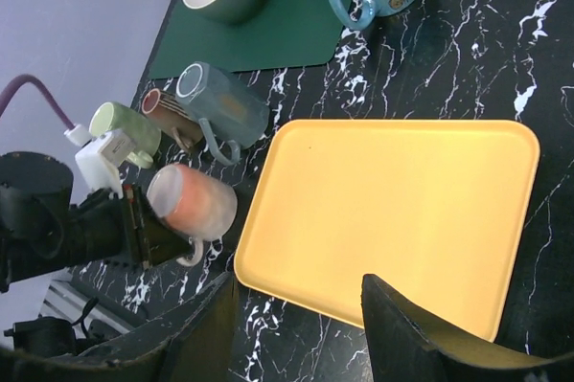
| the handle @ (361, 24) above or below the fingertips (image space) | Above. |
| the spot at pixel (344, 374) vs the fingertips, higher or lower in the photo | Lower. |
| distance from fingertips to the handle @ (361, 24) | 41 cm. |
